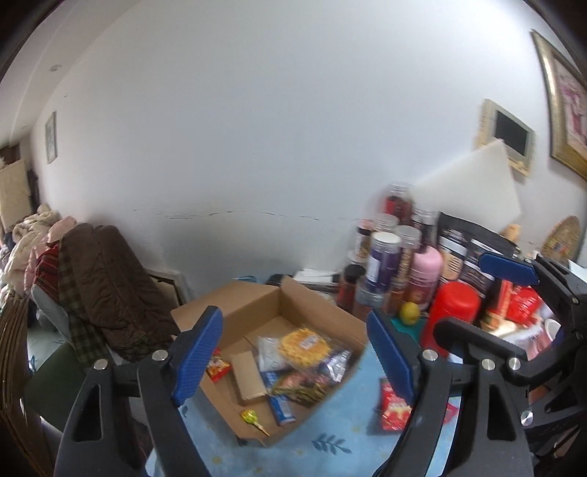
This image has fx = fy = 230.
### Distance of the spot at pixel (350, 69) relative to the spot at pixel (183, 90)?
A: 201.2 in
B: 20.1 in
C: 43.3 in
D: 93.4 in
B: 20.1 in

### what depth is the spot at pixel (248, 382) at
A: 4.6 in
B: 7.7 in
C: 13.1 in
C: 13.1 in

### Camera-to-spot at pixel (126, 281) range?
A: 14.2 in
B: 26.3 in
B: 26.3 in

### please estimate depth for the spot at pixel (457, 278)
A: 17.1 in
B: 9.9 in
A: 17.1 in

### what depth is the spot at pixel (350, 69) at
A: 10.2 in
B: 16.5 in
C: 6.3 in
D: 3.9 in
B: 16.5 in

### Can you tell how far the spot at pixel (330, 286) is from the camera?
A: 24.4 in
B: 11.9 in
C: 50.3 in
D: 5.8 in
A: 24.4 in

